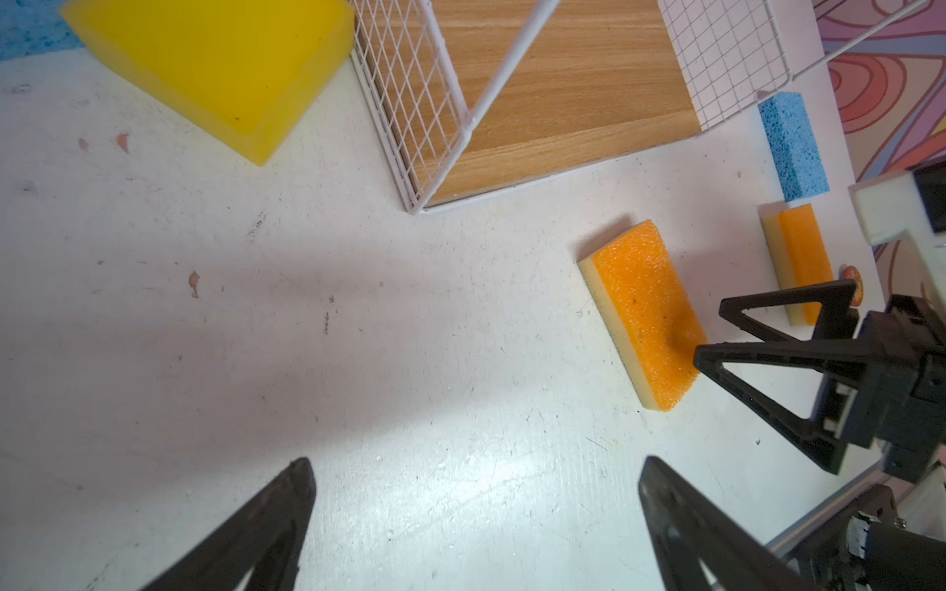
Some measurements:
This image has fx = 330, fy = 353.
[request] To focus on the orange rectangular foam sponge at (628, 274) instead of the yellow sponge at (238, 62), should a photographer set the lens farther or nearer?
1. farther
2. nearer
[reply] 1. farther
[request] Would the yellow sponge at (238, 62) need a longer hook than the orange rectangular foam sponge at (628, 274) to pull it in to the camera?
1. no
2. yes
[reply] 1. no
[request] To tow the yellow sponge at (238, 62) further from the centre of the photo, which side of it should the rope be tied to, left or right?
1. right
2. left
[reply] 2. left
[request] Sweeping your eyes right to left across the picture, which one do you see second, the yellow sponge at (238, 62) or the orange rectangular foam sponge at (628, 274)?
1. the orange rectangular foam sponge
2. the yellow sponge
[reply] 2. the yellow sponge
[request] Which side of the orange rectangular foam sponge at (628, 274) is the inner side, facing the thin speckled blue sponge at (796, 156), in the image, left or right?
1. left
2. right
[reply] 2. right
